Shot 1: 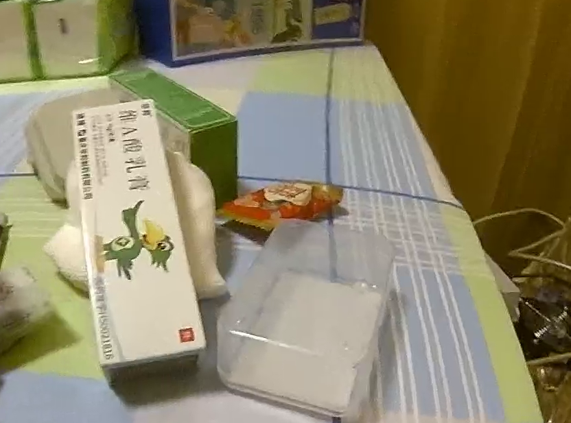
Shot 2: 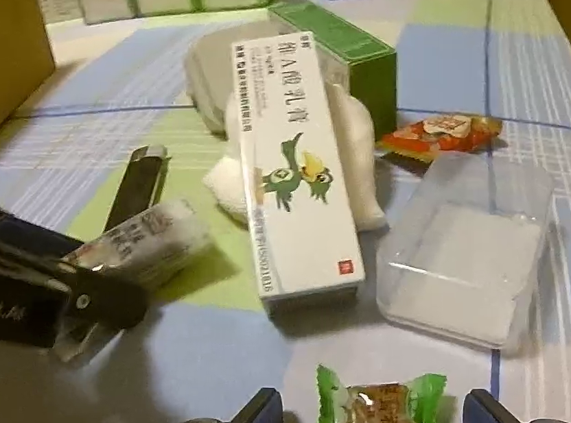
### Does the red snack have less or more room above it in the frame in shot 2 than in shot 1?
Less

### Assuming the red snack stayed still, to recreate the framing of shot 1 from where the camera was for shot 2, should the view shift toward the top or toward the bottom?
Toward the top

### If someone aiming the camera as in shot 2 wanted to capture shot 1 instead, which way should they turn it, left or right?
Right

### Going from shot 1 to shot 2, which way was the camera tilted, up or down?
Down

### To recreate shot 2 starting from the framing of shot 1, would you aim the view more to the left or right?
Left

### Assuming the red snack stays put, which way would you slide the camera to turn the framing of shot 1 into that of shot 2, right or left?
Left

